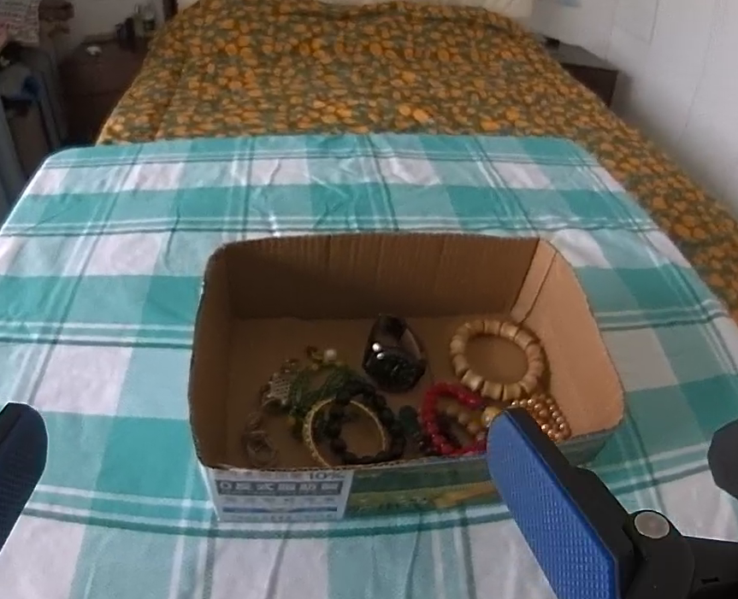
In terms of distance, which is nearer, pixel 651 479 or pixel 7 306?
pixel 651 479

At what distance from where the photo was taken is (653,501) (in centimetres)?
37.3

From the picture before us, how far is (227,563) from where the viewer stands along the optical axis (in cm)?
31.4

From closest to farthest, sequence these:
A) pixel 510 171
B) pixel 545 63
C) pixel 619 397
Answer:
pixel 619 397 → pixel 510 171 → pixel 545 63

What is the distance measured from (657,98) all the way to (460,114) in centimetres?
147.1

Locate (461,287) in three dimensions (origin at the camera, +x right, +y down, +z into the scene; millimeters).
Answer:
(86, -10, 484)

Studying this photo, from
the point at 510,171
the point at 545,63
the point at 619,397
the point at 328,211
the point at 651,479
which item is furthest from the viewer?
the point at 545,63

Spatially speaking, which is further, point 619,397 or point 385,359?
point 385,359

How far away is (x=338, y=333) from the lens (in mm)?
474

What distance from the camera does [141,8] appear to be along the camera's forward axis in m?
2.07

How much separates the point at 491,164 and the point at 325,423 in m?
0.52

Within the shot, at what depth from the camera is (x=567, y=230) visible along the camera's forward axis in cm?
64.6

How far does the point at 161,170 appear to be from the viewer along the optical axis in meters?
0.67

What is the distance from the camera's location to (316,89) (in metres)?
1.68

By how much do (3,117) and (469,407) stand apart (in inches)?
78.02

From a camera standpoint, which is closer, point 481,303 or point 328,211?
point 481,303

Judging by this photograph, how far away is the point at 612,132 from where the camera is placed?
1.61m

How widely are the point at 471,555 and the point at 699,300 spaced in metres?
0.43

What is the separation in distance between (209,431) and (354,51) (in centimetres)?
190.0

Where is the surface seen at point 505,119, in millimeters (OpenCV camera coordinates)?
(463, -569, 1613)

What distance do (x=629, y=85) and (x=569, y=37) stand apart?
1.402ft

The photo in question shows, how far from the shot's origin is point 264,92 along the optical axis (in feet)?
5.38

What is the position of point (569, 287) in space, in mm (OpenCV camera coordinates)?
(171, -8, 426)
